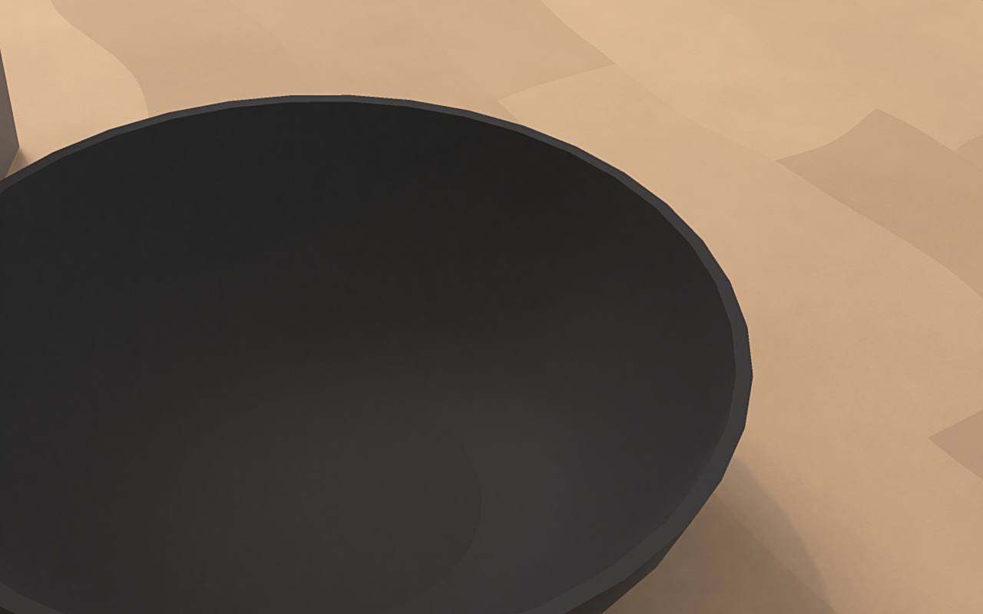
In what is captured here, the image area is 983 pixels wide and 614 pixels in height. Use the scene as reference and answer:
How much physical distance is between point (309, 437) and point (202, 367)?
31 mm

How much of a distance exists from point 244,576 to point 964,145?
0.858 feet

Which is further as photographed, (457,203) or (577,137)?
(577,137)

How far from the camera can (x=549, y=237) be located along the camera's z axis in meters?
0.304

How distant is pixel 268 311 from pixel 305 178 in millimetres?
32

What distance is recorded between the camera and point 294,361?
0.311 metres

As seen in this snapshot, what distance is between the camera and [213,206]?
309 millimetres

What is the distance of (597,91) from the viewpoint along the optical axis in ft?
1.393

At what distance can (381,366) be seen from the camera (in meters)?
0.311

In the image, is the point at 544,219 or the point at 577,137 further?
the point at 577,137

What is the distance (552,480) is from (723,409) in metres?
0.053

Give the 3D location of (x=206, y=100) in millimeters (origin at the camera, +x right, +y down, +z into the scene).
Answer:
(-86, -62, 408)

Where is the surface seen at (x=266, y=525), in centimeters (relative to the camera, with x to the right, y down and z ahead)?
(-4.5, 4.4, 27.4)

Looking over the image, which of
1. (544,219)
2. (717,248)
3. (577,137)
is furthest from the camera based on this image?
(577,137)

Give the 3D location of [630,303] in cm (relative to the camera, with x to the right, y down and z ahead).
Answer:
(3.0, -0.1, 28.7)

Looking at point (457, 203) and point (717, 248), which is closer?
point (457, 203)

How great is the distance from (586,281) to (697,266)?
35 mm

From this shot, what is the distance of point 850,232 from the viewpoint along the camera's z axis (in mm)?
372

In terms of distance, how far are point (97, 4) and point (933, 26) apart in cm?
28.5

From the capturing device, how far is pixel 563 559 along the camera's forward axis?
0.260 meters

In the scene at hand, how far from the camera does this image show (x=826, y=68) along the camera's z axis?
0.444 metres

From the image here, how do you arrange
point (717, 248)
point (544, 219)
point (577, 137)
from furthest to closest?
1. point (577, 137)
2. point (717, 248)
3. point (544, 219)

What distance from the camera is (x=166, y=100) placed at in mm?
407
